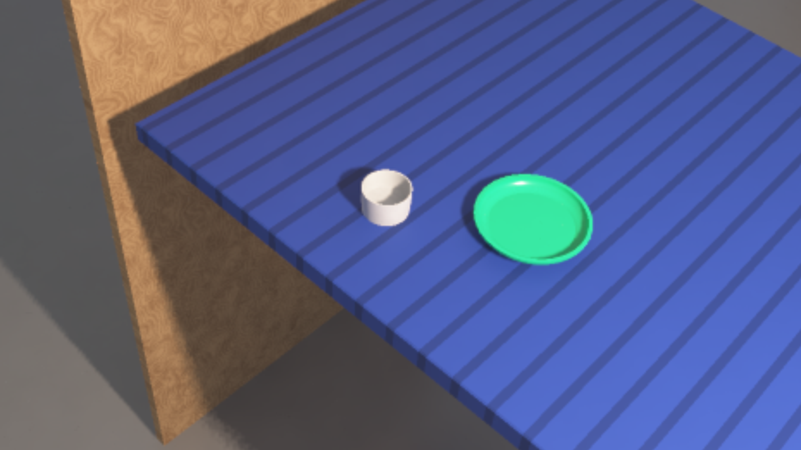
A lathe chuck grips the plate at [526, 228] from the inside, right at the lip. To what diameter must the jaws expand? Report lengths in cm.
12.6 cm.
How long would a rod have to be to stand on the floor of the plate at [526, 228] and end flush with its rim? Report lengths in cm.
1.3 cm.
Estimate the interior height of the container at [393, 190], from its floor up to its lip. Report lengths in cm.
2.5 cm.
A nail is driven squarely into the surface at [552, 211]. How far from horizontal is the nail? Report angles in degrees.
89 deg.
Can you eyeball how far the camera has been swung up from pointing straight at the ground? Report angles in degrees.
43 deg.
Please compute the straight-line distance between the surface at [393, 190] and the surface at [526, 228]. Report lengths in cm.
15.8 cm.
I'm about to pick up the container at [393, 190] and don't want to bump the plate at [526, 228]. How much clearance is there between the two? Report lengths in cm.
7.2 cm.
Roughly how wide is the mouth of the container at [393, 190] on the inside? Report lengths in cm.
5.4 cm.
